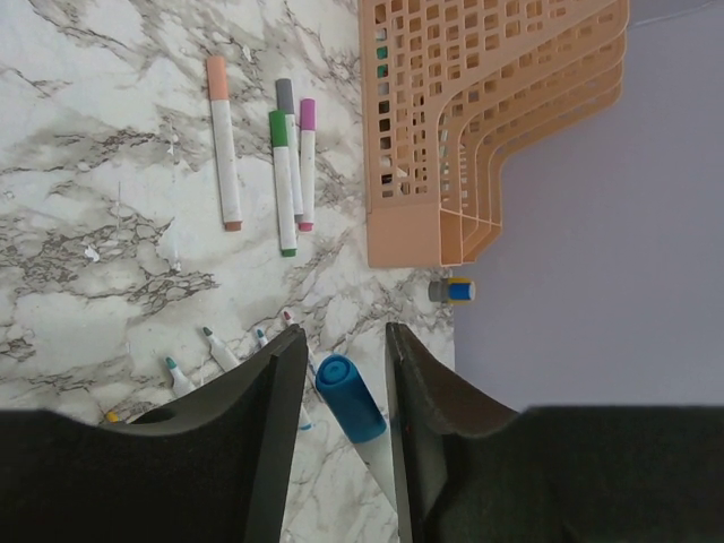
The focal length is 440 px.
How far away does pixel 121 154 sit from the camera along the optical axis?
0.256 meters

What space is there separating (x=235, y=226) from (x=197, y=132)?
6.9cm

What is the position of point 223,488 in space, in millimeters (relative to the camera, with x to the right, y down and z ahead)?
(-21, 32, 66)

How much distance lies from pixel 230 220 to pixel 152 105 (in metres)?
0.087

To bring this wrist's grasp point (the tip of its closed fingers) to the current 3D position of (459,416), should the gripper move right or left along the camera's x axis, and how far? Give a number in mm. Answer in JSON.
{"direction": "right", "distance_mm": 22}

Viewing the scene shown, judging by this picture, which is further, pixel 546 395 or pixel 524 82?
pixel 546 395

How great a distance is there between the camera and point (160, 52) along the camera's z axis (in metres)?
0.279

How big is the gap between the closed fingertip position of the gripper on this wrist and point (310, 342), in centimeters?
27.4

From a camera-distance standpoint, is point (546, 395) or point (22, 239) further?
point (546, 395)

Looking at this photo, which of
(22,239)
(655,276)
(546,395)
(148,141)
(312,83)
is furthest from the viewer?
(546,395)

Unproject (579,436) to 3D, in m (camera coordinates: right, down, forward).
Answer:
(0.016, 0.012, 0.033)

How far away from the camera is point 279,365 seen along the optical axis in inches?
4.25

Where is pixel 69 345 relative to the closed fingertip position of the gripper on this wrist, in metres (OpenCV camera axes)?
(-0.147, 0.017, 0.080)

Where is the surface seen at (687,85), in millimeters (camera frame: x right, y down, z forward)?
(472, -282, 644)

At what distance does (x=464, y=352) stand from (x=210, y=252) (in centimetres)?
61.1

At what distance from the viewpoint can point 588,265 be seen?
0.720m

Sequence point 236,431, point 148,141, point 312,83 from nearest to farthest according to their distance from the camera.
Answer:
point 236,431, point 148,141, point 312,83

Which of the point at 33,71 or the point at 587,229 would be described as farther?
the point at 587,229

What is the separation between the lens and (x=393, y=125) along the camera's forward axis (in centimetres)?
50.1

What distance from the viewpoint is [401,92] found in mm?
498

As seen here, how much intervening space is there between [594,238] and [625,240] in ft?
0.143

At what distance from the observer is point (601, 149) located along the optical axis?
0.702m

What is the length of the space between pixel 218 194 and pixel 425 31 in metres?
0.312

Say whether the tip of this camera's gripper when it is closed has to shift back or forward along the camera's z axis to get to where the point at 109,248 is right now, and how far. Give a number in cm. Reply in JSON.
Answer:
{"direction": "forward", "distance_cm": 9.9}

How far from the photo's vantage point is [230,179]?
1.041 feet

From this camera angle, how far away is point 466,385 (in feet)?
0.301

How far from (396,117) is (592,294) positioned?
45.3 centimetres
